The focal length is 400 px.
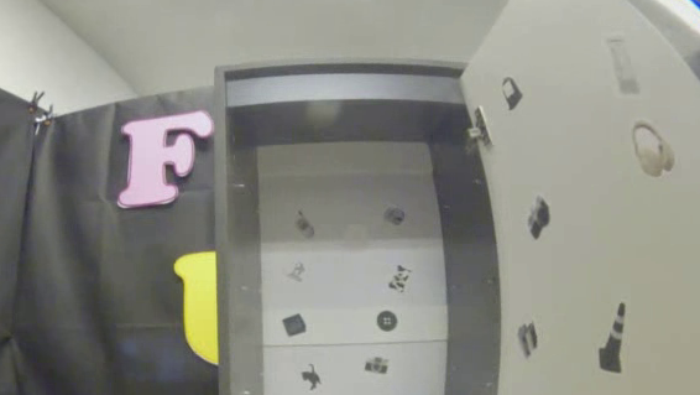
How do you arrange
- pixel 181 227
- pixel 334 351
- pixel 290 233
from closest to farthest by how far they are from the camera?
pixel 334 351
pixel 290 233
pixel 181 227

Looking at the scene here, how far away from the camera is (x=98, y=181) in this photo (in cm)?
98.3

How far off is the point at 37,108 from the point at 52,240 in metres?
0.650

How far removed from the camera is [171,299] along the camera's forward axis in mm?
854

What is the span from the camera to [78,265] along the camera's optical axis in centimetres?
86.1

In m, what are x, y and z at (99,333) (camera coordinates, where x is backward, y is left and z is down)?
(-0.792, 0.629, 0.371)

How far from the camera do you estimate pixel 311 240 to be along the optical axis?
0.777m

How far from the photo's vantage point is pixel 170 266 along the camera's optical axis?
0.893 meters

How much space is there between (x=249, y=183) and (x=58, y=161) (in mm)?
788

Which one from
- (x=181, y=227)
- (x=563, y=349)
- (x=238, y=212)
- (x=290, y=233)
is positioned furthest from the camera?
(x=181, y=227)

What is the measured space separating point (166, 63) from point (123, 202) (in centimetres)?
210.7

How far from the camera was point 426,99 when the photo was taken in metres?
0.595

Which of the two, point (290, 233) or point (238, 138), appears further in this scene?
point (290, 233)

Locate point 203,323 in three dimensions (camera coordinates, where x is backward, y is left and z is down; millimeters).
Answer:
(-831, 340, 332)

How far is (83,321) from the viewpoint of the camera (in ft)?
2.640

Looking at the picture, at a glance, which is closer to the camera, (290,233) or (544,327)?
(544,327)

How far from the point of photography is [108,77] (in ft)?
7.713

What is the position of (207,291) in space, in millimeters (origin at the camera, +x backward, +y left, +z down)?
(-865, 337, 249)

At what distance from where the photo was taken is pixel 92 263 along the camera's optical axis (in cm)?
87.0

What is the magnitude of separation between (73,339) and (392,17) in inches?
102.75

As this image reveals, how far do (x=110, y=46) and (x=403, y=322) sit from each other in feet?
9.081

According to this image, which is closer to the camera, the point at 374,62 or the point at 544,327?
the point at 544,327

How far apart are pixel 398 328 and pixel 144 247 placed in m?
0.674
